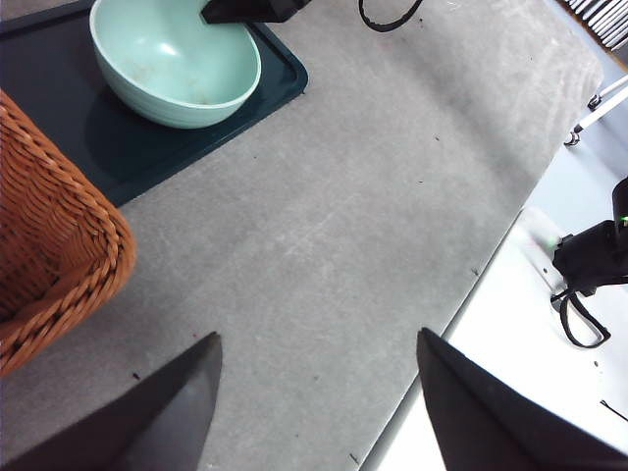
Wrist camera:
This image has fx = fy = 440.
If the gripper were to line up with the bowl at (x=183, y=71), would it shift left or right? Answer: Left.
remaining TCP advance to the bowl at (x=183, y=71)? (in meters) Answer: 0.302 m.
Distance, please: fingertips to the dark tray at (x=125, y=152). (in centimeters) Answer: 27.2 cm.
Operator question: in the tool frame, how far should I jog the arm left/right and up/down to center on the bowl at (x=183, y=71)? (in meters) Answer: Left 0.118 m / up 0.069 m.
